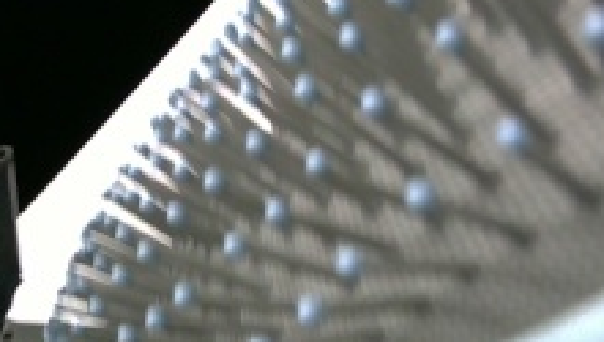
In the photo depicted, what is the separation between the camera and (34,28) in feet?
4.04

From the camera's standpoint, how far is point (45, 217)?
1.482 feet

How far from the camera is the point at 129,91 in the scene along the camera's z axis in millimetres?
1409

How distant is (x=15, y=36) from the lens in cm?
120.6

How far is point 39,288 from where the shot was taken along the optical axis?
37.7 cm

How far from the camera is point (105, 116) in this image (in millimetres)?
1374

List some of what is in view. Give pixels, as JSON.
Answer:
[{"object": "bristles", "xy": [468, 168]}]
